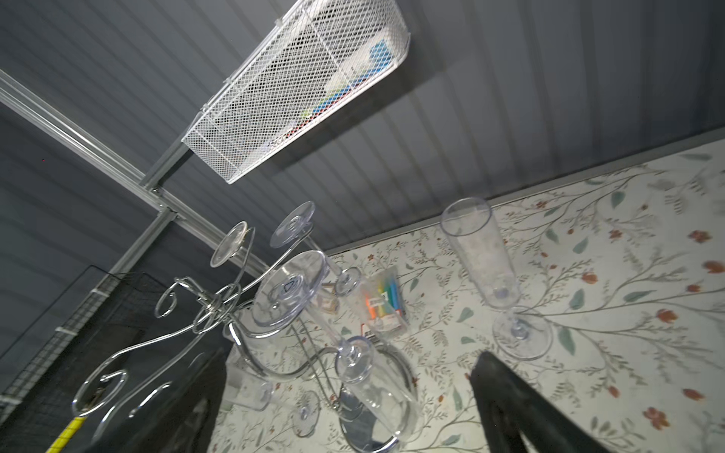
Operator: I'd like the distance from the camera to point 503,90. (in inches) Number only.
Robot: 15.8
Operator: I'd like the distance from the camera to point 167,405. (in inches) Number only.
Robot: 2.6
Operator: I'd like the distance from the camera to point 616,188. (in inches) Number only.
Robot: 15.7
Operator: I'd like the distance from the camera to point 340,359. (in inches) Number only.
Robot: 10.1
